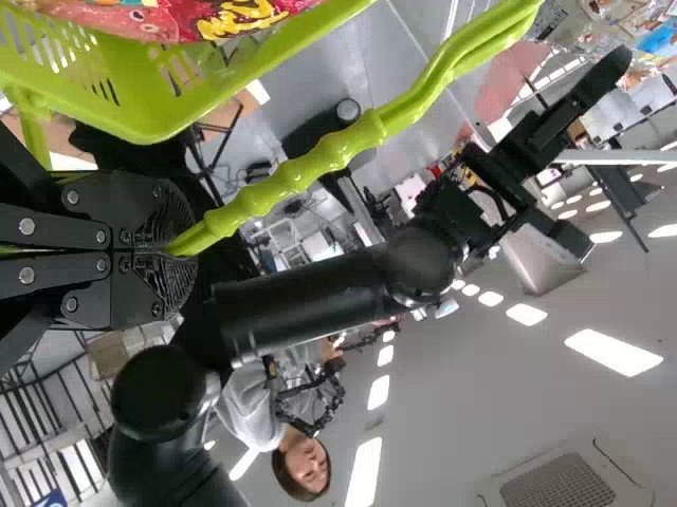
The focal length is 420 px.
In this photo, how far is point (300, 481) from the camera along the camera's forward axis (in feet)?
5.361

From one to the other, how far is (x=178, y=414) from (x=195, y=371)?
1.40 inches

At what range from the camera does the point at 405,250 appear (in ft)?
1.280

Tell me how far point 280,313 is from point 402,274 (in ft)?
0.378

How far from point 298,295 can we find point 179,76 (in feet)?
0.797

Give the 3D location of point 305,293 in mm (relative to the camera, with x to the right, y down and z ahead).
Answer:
(-29, 39, 374)

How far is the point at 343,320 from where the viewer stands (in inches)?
15.04

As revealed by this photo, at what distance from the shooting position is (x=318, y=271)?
387mm

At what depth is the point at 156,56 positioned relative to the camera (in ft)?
1.301

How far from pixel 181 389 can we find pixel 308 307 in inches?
4.88

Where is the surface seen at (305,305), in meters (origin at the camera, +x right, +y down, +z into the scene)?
(-0.029, 0.050, 0.370)

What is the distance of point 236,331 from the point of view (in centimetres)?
36.0

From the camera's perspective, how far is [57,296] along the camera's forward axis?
0.457 feet

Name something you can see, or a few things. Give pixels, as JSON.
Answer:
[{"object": "basket handle", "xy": [339, 146]}]

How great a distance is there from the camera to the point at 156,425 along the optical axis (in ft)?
1.091
